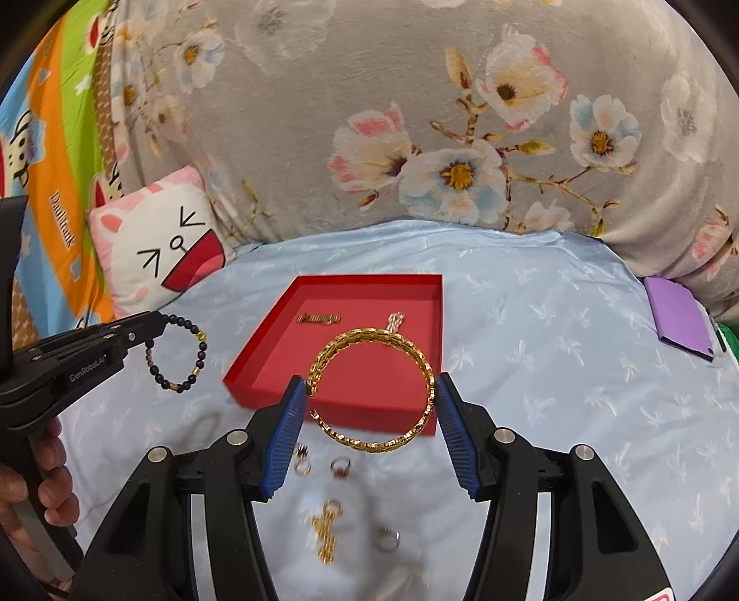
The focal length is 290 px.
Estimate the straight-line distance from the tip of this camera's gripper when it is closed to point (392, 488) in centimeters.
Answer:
16.4

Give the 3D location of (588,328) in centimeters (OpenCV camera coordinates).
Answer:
(33.9, 2.7, 35.2)

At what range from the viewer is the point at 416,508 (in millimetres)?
210

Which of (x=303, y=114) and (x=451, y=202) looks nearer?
(x=303, y=114)

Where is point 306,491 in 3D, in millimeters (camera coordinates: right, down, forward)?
(-62, 174, 233)

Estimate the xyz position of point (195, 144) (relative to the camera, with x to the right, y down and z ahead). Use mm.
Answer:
(-454, -429, 545)

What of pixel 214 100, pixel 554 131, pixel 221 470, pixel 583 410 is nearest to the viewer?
pixel 221 470

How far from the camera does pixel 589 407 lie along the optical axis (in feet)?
0.822

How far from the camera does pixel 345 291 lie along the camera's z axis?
479 millimetres

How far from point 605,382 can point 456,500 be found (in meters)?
0.249

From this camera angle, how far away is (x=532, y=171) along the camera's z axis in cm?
44.2

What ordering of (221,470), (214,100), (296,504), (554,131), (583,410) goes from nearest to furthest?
(221,470) < (296,504) < (583,410) < (554,131) < (214,100)

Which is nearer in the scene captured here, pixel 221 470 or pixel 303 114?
pixel 221 470

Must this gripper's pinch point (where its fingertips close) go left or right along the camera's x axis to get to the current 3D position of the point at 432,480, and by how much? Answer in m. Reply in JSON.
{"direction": "right", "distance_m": 0.056}

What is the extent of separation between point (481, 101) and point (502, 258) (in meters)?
0.293

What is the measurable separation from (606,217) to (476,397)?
1.666 ft

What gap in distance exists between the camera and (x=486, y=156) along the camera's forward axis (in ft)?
1.484

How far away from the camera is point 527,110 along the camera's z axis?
355 mm

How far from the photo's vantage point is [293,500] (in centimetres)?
22.5

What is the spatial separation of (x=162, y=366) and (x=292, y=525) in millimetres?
361

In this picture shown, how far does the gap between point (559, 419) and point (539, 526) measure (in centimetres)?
12.6

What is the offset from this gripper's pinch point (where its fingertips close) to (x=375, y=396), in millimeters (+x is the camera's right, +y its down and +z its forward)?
(4, 63, 192)

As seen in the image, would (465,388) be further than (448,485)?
Yes

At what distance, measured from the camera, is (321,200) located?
2.002 ft

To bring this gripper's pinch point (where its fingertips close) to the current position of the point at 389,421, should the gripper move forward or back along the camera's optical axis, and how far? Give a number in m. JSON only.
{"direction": "forward", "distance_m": 0.139}

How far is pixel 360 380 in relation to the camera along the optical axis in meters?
0.345

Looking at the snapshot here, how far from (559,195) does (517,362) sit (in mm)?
379
